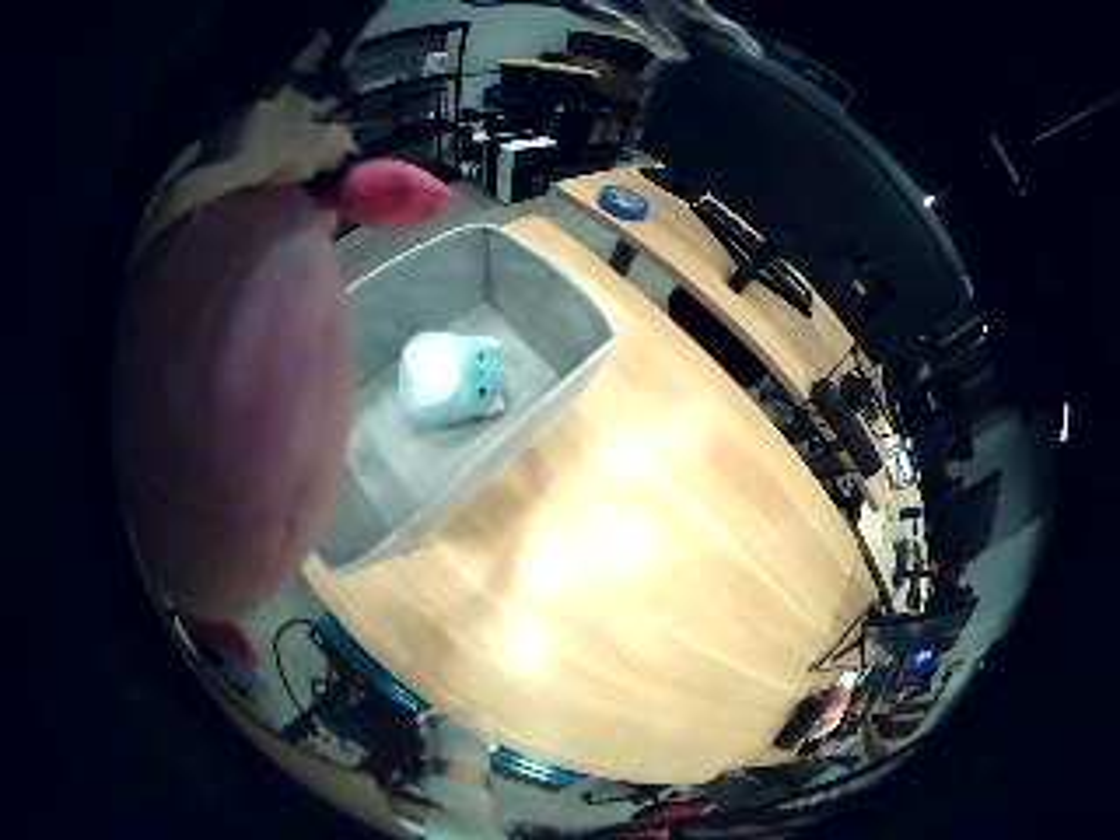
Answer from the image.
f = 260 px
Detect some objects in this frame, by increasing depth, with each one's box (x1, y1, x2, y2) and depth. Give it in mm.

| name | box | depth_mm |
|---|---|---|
| light blue plush toy | [399, 332, 504, 427] | 261 |
| clear plastic bin | [318, 224, 612, 567] | 281 |
| blue tape roll | [598, 186, 651, 220] | 506 |
| black office chair | [665, 287, 766, 388] | 913 |

